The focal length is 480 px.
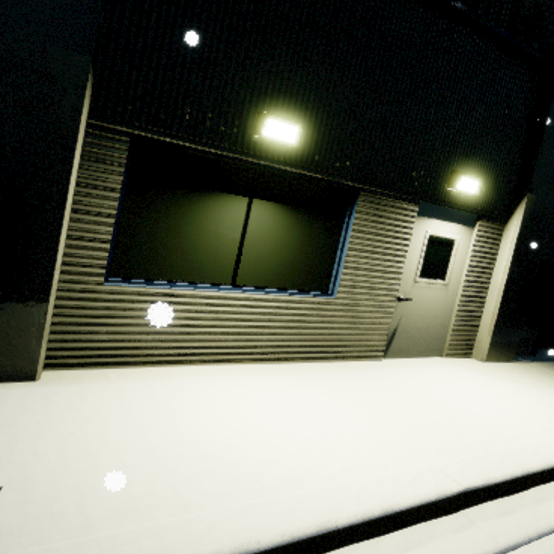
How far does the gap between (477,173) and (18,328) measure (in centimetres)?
668

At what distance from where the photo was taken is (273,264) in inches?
233

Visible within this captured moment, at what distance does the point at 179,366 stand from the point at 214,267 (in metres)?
1.15

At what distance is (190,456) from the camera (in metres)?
3.81

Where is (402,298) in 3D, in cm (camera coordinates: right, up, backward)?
(181, -28, -727)

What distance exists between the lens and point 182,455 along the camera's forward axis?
150 inches

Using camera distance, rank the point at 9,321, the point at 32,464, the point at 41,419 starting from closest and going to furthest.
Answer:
the point at 32,464
the point at 41,419
the point at 9,321

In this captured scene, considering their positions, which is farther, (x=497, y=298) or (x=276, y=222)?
(x=497, y=298)

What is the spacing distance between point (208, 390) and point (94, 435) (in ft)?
4.62

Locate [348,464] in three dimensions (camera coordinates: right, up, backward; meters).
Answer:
(0.58, -1.54, -4.29)

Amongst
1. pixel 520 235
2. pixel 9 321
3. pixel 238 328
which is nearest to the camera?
pixel 9 321

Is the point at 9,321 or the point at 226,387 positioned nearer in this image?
the point at 9,321

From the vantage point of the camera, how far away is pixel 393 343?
753 centimetres

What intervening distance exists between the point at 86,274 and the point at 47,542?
7.85 feet

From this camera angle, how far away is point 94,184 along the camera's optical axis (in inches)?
169

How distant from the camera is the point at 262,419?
467 centimetres

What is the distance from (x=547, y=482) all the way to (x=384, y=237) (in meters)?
3.20

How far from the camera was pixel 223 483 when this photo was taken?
3600 mm

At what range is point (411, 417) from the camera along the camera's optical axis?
5.58 m

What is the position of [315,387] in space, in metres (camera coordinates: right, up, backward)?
(0.42, -1.24, -5.76)

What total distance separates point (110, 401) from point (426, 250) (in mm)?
5092

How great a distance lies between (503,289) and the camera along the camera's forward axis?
330 inches
